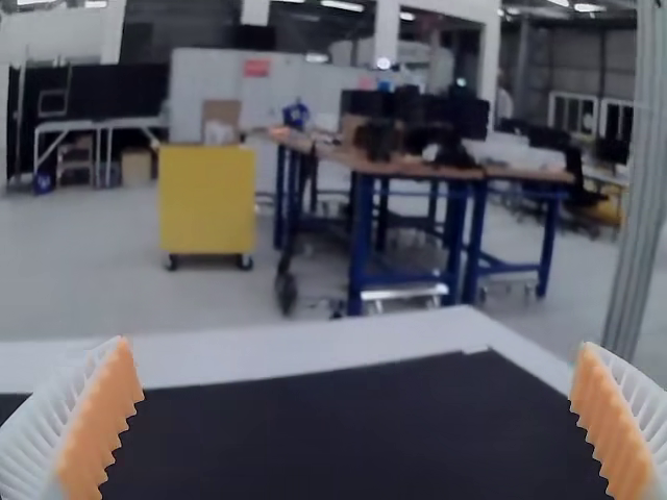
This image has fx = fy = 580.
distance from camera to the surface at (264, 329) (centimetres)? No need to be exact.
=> Close to 120 centimetres.
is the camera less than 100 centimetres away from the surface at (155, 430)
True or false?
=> True
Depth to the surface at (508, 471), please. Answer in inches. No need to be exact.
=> 30 inches from the camera.
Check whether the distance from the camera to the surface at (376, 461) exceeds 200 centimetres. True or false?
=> False
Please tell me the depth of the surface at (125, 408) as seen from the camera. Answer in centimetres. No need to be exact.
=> Approximately 11 centimetres.
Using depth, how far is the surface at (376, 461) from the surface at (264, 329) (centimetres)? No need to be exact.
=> About 51 centimetres.
